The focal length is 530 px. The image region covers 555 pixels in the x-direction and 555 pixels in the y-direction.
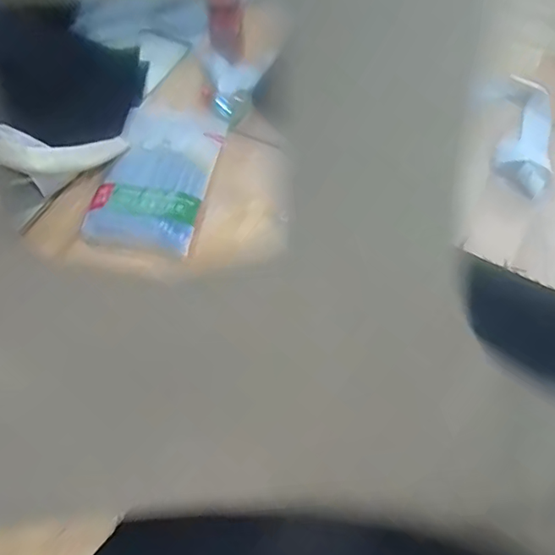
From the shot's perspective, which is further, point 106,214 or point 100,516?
point 106,214

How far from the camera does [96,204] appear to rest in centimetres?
53.2

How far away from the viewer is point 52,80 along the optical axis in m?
0.463

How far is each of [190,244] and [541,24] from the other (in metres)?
0.519

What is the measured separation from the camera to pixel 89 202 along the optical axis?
1.780 feet

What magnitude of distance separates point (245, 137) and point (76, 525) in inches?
15.87

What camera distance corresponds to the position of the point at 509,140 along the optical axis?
56.4 centimetres

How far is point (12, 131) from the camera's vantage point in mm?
480

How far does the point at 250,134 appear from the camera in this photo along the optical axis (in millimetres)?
577

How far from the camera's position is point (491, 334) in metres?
0.430

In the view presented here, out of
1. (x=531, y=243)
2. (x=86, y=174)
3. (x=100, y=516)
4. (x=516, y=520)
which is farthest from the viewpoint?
(x=86, y=174)

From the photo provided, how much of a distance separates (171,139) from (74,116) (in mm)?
100

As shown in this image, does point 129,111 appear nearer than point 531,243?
No

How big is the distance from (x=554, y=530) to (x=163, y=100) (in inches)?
21.39

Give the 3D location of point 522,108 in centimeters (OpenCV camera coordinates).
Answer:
(27.1, -18.7, 58.3)

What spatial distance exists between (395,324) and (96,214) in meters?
0.332

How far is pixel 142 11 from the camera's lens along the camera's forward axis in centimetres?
66.6

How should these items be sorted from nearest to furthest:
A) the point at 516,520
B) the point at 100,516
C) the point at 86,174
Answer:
1. the point at 516,520
2. the point at 100,516
3. the point at 86,174

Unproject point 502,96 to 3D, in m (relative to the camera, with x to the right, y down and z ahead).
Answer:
(0.250, -0.202, 0.586)

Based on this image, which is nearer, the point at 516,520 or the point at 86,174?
the point at 516,520

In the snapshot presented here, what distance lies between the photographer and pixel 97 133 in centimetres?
57.2

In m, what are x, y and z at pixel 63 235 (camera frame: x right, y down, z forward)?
(-0.210, -0.041, 0.519)

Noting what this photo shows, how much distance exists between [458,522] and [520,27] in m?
0.582
